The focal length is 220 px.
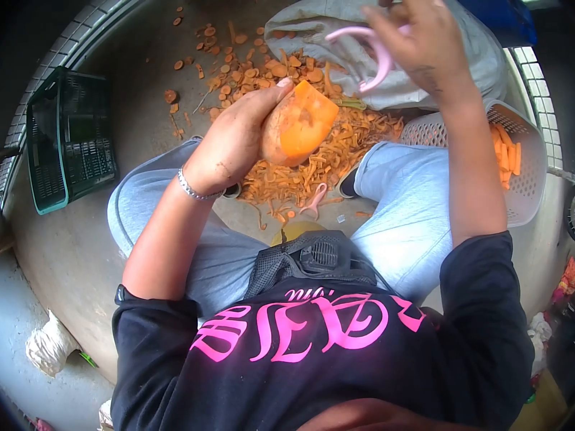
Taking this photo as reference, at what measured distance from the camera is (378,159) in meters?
0.553

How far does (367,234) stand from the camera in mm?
387

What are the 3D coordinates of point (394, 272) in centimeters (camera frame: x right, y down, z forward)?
(18.0, 9.6, 33.3)

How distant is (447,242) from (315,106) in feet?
0.965

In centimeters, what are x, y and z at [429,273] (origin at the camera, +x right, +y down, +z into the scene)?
(24.0, 9.8, 30.9)

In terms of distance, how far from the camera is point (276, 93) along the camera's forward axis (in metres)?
0.153

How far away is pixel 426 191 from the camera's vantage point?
12.05 inches

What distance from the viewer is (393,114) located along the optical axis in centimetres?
62.5

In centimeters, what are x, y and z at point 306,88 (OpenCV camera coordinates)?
(1.4, -10.0, 15.3)

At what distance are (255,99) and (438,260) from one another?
0.348 m

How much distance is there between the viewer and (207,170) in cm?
16.3

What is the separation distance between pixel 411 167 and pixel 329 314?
1.001ft

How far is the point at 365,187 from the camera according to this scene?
1.857 ft

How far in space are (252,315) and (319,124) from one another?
0.197m

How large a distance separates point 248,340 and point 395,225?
0.294 m

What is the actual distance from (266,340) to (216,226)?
0.783 feet

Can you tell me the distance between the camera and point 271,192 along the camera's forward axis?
0.731 m

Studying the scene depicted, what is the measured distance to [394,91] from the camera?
49.8 centimetres
